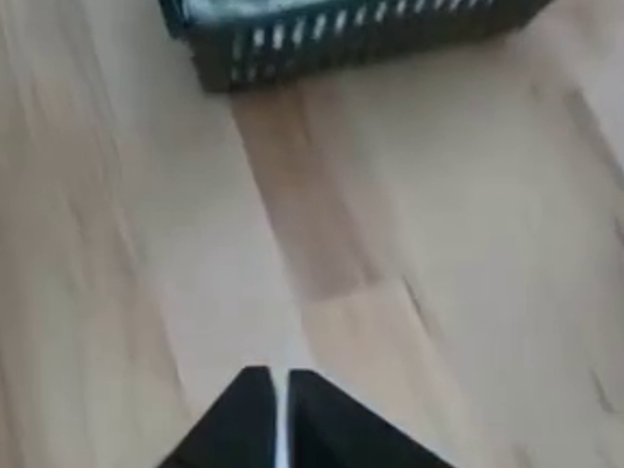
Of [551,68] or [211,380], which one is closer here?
[211,380]

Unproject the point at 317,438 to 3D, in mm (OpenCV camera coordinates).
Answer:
(0, 24, 82)

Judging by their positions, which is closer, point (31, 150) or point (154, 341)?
point (154, 341)

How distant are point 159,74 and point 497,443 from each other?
0.18 meters

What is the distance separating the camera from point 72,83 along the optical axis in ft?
0.86

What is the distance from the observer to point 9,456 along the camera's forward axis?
0.20 metres

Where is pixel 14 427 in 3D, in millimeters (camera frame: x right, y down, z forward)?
(-94, 61, 206)

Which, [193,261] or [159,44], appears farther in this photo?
[159,44]

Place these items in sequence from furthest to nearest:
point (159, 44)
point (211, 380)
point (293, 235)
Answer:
point (159, 44) > point (293, 235) > point (211, 380)

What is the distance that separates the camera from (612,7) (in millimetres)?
308

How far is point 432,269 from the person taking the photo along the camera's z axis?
0.814 ft

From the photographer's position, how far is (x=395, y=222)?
0.833 feet

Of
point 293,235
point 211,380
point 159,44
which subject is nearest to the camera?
point 211,380

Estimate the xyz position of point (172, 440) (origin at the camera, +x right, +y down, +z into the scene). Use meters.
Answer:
(-0.044, 0.065, 0.211)

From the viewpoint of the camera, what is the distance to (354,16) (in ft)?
0.78

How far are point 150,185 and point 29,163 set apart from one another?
0.05 metres

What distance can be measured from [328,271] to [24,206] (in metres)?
0.11

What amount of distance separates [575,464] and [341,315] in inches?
3.40

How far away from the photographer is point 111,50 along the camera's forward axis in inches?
10.63

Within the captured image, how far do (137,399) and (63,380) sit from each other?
0.082 ft

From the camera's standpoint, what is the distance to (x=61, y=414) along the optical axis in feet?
0.69

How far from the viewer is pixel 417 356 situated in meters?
0.23

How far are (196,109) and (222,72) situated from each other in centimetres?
2.3
